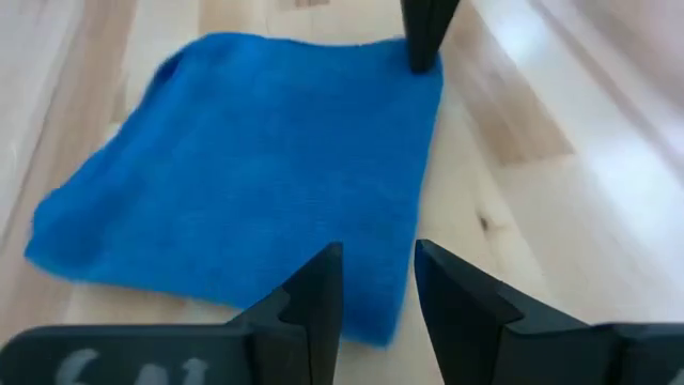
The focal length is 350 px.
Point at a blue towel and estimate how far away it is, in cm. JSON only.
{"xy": [260, 165], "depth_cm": 14.6}
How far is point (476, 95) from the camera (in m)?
0.183
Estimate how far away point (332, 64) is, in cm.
17.7
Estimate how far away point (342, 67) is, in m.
0.175
